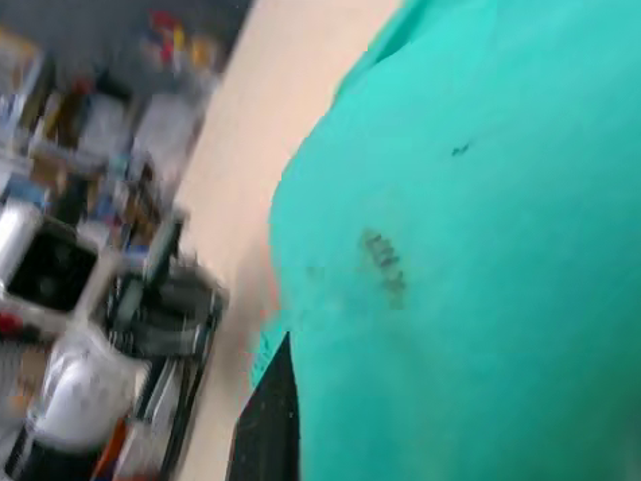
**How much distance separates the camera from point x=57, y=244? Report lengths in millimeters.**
276 mm.

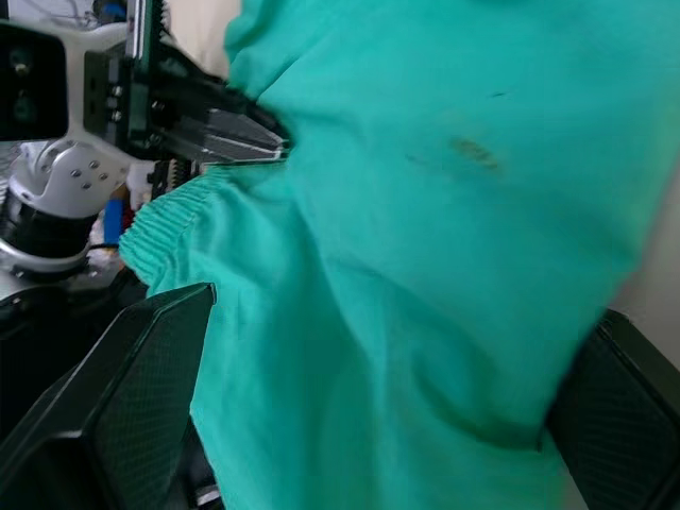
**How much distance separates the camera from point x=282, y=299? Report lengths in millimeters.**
121 mm.

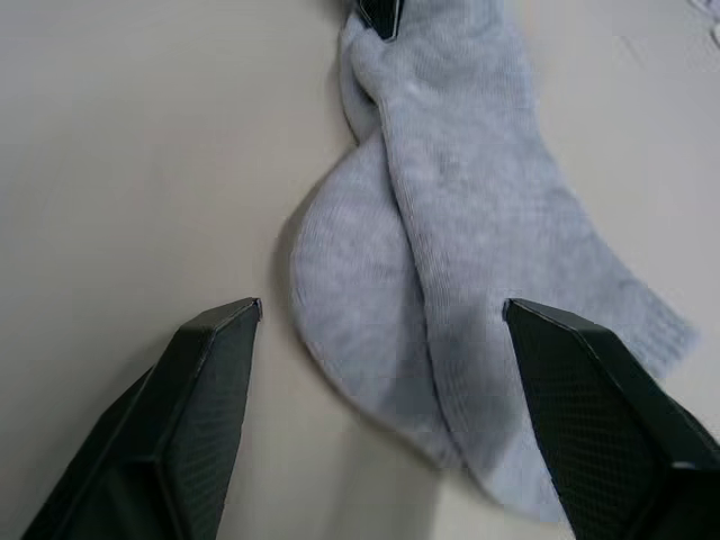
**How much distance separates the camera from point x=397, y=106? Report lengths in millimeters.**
143 mm.

